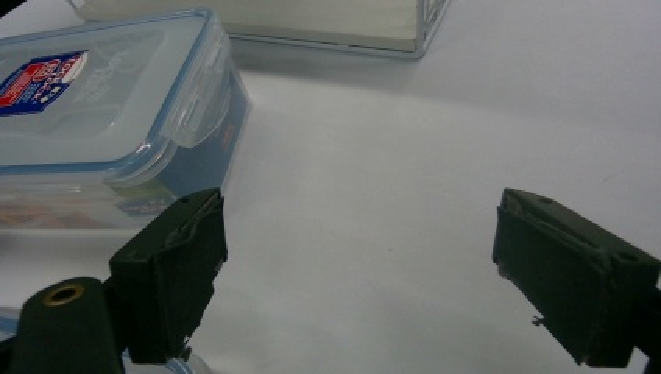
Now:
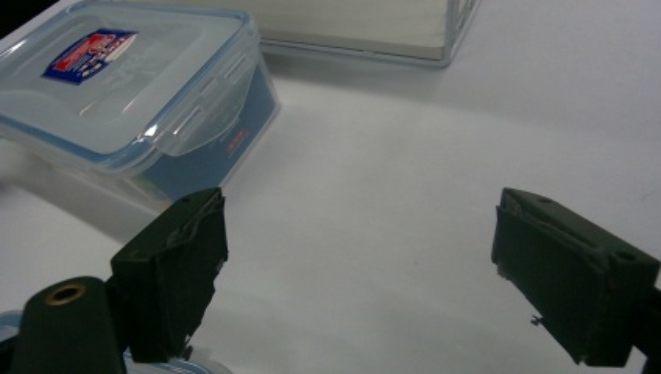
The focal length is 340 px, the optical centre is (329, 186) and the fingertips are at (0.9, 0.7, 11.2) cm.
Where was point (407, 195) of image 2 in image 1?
[390, 187]
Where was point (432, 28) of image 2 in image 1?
[404, 21]
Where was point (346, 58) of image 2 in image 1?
[321, 51]
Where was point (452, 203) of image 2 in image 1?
[437, 195]
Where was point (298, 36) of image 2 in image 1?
[269, 31]
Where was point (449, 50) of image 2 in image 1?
[422, 42]
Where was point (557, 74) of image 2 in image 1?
[528, 65]
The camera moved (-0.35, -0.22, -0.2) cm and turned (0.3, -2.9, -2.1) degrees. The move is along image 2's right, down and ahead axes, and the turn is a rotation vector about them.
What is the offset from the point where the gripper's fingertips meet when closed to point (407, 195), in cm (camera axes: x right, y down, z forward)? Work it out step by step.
In image 1: (390, 187)
Lens distortion: small
With the camera's turn undone = (390, 187) rotated by (-0.3, 2.9, 2.1) degrees = (408, 191)
Shift in y = 191 - 195 = -4 px, too small to triangulate
Depth by eye ≈ 18.8 cm
Right of the camera = (x - centre x) × depth / focal length = (407 - 329) × 18.8 / 340 = 4.3 cm
Down from the camera = (y - centre y) × depth / focal length = (195 - 186) × 18.8 / 340 = 0.5 cm
Offset = (right, down, depth) - fingertips = (4.3, 0.5, 18.8) - (0.9, 0.7, 11.2) = (3.4, -0.2, 7.6) cm
Between the fingers? no
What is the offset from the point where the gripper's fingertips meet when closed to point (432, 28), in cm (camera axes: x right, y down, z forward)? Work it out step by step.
In image 1: (404, 21)
Lens distortion: small
With the camera's turn undone = (404, 21) rotated by (-0.3, 2.9, 2.1) degrees = (428, 24)
Shift in x = 428 - 432 = -4 px, too small to triangulate
Depth by eye ≈ 24.0 cm
Right of the camera = (x - centre x) × depth / focal length = (432 - 329) × 24.0 / 340 = 7.3 cm
Down from the camera = (y - centre y) × depth / focal length = (28 - 186) × 24.0 / 340 = -11.2 cm
Offset = (right, down, depth) - fingertips = (7.3, -11.2, 24.0) - (0.9, 0.7, 11.2) = (6.4, -11.9, 12.8) cm
Between the fingers? no
